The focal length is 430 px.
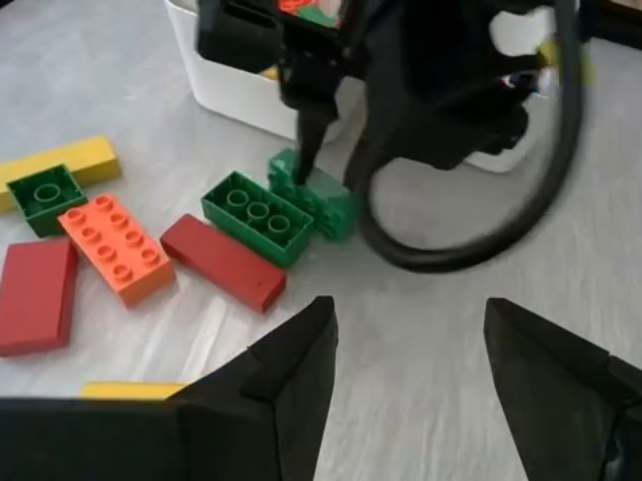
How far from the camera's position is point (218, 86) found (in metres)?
0.325

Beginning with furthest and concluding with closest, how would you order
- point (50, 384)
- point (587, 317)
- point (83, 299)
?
point (587, 317), point (83, 299), point (50, 384)

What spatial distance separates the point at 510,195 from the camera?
335 millimetres

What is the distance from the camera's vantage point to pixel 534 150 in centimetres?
37.0

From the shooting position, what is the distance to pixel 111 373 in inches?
9.12

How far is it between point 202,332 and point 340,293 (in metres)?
0.084

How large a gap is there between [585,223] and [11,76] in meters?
0.459

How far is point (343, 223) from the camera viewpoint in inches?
11.01

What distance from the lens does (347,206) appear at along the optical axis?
27.5cm

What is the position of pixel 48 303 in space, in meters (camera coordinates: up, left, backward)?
(-0.033, 0.139, -0.234)

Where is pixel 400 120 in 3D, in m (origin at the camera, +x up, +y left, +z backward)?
(0.045, -0.030, -0.161)

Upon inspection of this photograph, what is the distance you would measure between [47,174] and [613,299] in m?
0.379

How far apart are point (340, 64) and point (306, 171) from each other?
77 mm

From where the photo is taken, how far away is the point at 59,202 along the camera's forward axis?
26.8 centimetres

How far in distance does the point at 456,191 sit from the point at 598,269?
0.119 m

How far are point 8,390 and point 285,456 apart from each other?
8.55 inches

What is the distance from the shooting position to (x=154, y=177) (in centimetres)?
31.0

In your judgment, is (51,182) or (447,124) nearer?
(447,124)

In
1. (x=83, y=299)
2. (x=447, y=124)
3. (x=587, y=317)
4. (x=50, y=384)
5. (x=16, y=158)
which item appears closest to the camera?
(x=447, y=124)

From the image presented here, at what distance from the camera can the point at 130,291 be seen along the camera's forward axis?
0.801 feet

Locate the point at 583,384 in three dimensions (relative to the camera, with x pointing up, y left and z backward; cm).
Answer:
(-2.1, -3.9, -6.0)
